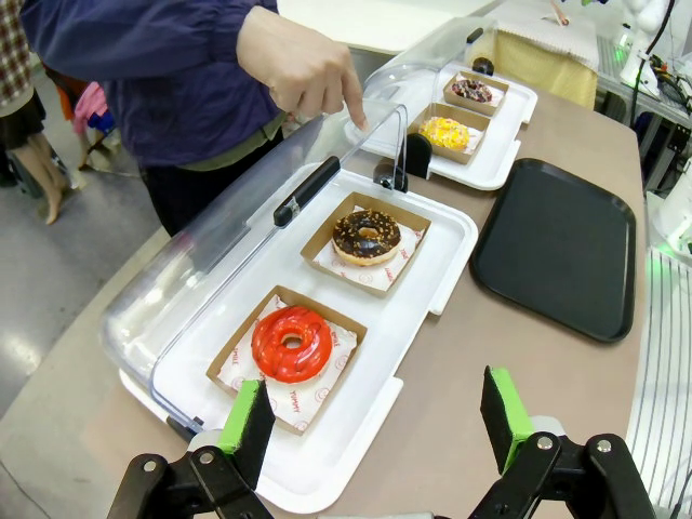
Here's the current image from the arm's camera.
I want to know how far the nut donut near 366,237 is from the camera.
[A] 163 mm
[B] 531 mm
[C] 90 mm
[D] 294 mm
[B]
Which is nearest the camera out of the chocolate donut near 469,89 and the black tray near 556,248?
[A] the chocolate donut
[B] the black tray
[B]
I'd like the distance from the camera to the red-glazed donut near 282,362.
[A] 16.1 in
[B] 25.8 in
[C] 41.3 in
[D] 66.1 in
[A]
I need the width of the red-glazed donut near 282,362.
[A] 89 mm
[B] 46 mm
[A]
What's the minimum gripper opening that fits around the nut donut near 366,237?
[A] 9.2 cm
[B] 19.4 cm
[A]
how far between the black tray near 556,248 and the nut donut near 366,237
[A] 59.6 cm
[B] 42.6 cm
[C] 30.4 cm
[C]
